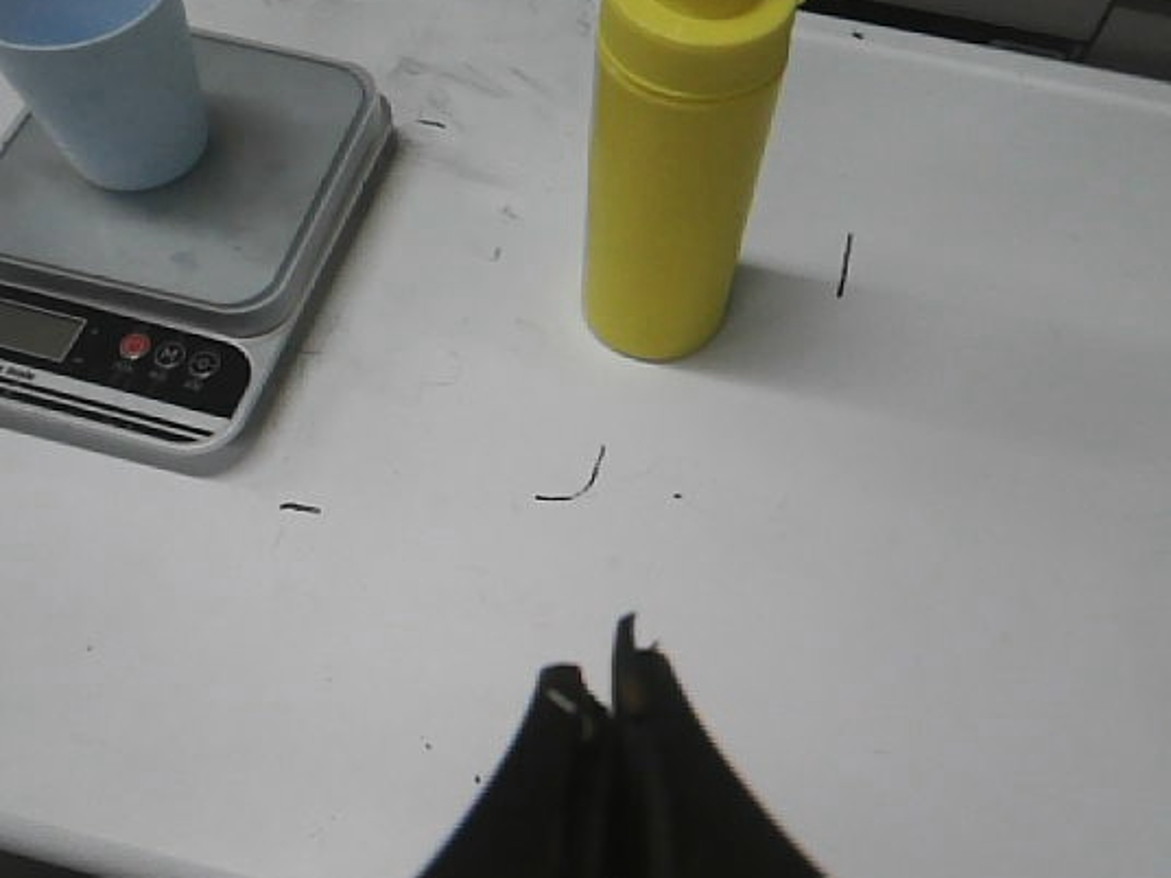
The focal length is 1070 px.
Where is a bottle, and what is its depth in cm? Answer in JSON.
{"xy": [693, 20], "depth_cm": 31.9}
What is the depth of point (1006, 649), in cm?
40.1
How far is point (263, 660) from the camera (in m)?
0.389
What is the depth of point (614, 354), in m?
0.462
